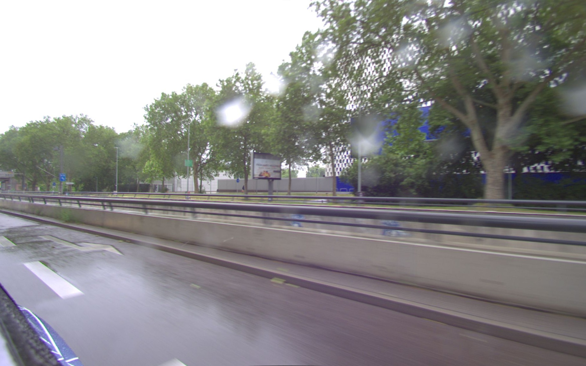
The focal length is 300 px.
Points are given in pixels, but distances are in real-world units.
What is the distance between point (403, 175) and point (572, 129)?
67.4 ft

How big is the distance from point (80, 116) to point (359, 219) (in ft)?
288

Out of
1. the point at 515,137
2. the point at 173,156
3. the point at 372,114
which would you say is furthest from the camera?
the point at 173,156

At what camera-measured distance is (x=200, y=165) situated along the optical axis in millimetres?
68004

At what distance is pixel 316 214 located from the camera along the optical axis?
46.9 feet

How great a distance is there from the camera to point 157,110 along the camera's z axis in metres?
51.6

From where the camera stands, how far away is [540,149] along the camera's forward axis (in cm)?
2978

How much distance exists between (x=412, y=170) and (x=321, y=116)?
43.3 feet

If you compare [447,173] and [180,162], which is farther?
[180,162]

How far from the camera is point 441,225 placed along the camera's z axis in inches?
434

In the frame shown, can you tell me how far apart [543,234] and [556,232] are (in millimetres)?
343

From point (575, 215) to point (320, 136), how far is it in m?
22.6

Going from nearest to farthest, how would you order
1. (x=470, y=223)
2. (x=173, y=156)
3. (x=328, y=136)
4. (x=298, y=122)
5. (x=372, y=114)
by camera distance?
(x=470, y=223) < (x=298, y=122) < (x=372, y=114) < (x=328, y=136) < (x=173, y=156)

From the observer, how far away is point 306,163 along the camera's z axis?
52.1 m

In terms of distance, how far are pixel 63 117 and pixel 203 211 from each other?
72.5 meters

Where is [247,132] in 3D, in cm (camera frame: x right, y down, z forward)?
(-498, -594, 3754)

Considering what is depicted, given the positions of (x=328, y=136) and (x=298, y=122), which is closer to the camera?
(x=298, y=122)

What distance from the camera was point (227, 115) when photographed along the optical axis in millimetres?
36641

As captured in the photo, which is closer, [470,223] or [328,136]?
[470,223]

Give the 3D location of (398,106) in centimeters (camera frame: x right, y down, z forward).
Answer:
(820, -548, 2265)

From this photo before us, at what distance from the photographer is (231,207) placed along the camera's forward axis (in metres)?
18.0

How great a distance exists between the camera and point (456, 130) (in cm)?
2881

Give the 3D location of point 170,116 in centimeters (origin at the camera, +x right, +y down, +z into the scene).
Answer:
(-2256, -1216, 5836)
